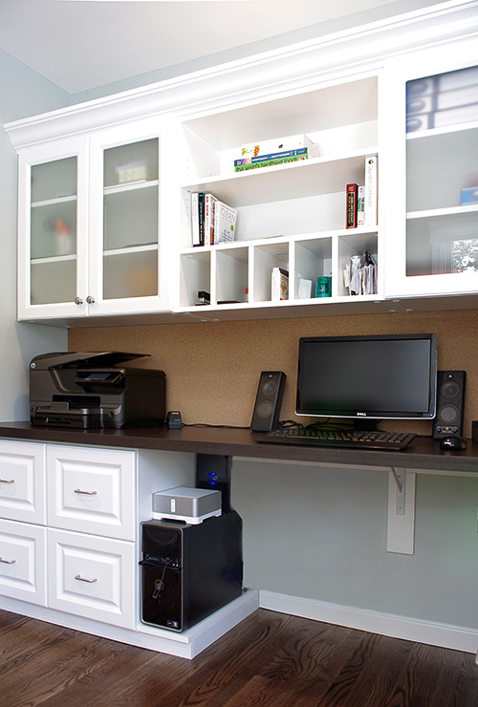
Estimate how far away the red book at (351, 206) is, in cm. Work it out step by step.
Endpoints: (352, 183), (351, 228)
Real span ≈ 16.5 cm
Apparent span = √((352 - 351)² + (228 - 183)²) = 45 px
Focal length ≈ 560 px
Distance from the camera = focal length × real span / apparent span = 560 × 16.5 / 45 = 205.3 cm
